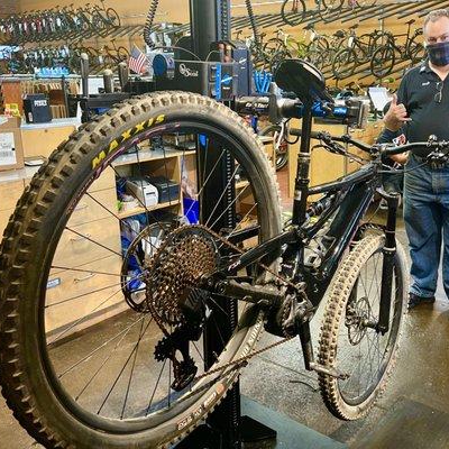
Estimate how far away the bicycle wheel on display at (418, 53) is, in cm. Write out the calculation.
Endpoints: (417, 43), (417, 64)
Real size ≈ 30.5 cm
Size in the image = 64 - 43 = 21 px
Focal length ≈ 530 px
Distance = focal length × real size / size in the image = 530 × 30.5 / 21 = 769.8 cm
